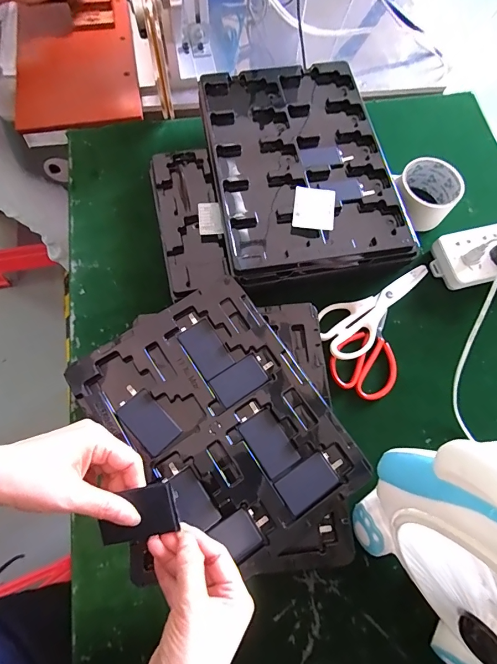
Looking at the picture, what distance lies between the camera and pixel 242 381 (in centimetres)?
41.5

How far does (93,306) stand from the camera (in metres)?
0.503

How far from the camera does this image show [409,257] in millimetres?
478

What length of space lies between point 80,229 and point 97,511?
401 millimetres

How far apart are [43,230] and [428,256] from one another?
809mm

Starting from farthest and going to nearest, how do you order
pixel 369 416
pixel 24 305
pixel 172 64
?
1. pixel 24 305
2. pixel 172 64
3. pixel 369 416

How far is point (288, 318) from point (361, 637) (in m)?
0.349

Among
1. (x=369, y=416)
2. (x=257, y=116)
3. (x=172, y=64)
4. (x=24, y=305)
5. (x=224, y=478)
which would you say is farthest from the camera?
(x=24, y=305)

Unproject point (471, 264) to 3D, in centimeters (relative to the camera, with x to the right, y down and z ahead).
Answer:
(30.5, -9.2, 50.9)

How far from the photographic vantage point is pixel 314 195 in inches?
18.82

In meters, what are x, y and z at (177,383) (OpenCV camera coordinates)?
(-0.077, 0.056, 0.404)

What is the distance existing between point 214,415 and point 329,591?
9.00 inches

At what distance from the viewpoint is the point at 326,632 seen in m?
0.393

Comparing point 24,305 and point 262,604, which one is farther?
point 24,305

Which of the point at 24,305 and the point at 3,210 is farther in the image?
the point at 24,305

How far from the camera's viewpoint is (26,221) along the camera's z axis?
855mm

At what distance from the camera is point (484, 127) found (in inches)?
24.94

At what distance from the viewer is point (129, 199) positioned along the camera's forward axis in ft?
1.831

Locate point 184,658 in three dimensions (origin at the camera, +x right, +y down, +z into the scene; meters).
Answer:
(-0.041, 0.207, 0.236)

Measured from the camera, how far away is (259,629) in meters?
0.389

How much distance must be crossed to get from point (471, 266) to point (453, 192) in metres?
0.116

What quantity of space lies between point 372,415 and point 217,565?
25.7 centimetres

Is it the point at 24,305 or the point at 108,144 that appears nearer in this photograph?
the point at 108,144
